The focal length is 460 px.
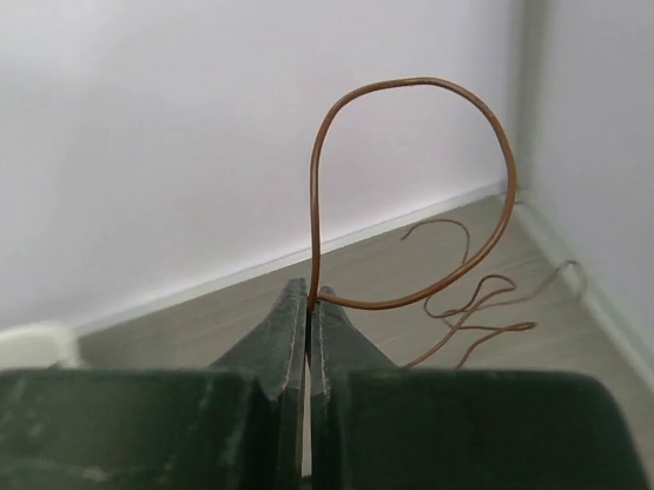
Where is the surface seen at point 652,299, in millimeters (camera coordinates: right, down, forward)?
(390, 66, 556)

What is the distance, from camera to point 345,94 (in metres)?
0.633

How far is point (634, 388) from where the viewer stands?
1.766ft

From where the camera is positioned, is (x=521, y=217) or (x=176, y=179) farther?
(x=521, y=217)

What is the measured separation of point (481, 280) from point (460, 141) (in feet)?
0.738

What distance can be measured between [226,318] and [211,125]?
0.307 m

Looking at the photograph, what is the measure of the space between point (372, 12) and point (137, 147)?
356 mm

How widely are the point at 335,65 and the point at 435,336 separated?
38.8 cm

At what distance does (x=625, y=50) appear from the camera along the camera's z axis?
466 mm

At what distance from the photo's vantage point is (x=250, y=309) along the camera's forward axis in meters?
0.746

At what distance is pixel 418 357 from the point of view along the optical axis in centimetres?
62.4

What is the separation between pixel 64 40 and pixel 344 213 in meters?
0.466

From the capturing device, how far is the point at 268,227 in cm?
77.5

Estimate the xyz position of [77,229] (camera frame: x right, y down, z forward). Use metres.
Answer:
(-0.382, -0.024, 0.693)

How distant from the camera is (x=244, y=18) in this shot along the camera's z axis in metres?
0.534

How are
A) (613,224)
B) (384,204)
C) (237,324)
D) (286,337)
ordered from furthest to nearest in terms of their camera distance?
1. (384,204)
2. (237,324)
3. (613,224)
4. (286,337)

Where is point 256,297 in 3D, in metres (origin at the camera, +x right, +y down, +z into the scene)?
(-0.116, 0.086, 0.757)

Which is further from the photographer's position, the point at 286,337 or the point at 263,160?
the point at 263,160

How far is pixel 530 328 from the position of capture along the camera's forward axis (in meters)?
0.615

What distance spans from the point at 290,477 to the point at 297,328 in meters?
0.041

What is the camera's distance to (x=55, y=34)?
50.3 centimetres

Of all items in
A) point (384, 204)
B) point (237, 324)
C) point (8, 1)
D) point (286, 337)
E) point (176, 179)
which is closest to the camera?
point (286, 337)
